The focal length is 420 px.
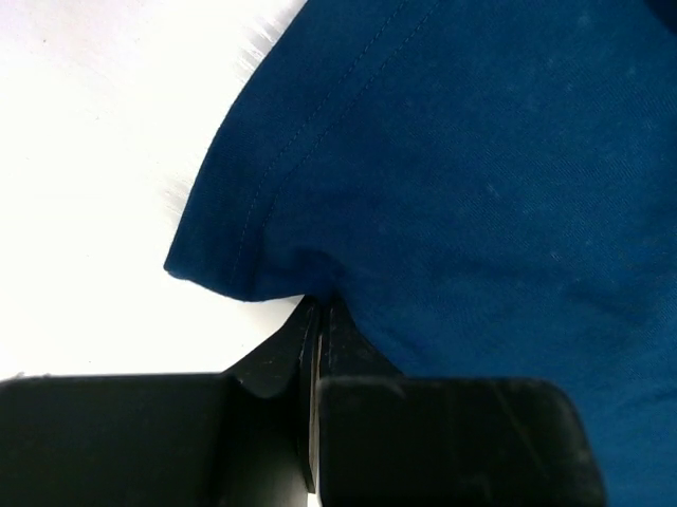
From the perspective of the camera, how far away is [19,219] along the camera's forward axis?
0.455 feet

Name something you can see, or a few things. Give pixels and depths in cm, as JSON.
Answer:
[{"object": "blue shirt", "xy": [476, 158], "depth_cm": 12.2}]

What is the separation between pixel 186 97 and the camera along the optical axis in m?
0.12

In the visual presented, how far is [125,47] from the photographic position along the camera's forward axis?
111 millimetres

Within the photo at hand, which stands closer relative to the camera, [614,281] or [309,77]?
[309,77]

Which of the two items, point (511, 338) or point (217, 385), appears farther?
point (511, 338)

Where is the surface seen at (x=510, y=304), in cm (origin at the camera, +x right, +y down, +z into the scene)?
(5.9, 1.6, 14.4)

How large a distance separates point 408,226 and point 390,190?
0.01m

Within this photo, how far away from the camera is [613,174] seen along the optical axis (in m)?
0.12

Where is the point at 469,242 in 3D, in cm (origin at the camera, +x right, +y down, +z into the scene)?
(4.1, -0.6, 13.4)

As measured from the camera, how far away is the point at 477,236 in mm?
133

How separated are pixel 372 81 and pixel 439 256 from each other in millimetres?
58

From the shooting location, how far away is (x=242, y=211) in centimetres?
13.0

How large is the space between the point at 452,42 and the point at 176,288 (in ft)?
0.39

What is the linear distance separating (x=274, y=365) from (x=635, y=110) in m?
0.12

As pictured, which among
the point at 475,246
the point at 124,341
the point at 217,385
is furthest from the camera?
the point at 124,341

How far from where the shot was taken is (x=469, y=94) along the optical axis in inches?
4.47

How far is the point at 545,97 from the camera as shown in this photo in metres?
0.11
